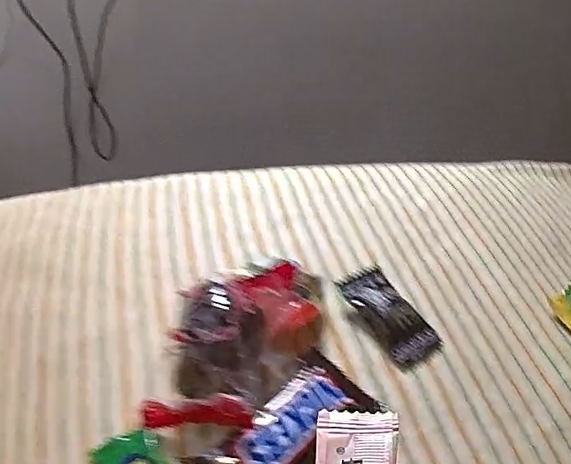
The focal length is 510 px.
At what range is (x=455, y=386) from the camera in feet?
0.679

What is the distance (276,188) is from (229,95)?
338 millimetres

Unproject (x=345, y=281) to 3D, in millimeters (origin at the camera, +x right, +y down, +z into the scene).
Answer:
(29, 24, 243)

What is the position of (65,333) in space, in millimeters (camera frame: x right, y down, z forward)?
(-101, 41, 215)

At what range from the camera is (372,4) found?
59.1 cm

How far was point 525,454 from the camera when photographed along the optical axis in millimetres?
179

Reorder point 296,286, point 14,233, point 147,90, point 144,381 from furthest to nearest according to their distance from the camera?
point 147,90
point 14,233
point 296,286
point 144,381

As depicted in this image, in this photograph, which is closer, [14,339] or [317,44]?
[14,339]

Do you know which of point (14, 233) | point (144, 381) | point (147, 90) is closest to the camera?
point (144, 381)

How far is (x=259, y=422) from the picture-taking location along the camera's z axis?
0.538 ft

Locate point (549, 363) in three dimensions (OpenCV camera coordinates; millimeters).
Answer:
(130, 60, 221)

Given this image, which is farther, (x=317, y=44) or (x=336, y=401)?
(x=317, y=44)

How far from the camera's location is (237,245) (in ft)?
0.896

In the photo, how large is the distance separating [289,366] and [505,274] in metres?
0.151

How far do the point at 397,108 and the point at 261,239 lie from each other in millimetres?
471

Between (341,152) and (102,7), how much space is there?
372 millimetres

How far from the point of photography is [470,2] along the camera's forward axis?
60.9 cm

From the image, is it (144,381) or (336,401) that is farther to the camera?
(144,381)

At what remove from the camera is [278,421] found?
0.166 meters

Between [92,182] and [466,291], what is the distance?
529 millimetres

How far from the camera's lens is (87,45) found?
54.1 centimetres

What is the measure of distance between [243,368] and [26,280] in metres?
0.138

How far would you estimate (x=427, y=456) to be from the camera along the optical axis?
0.177m
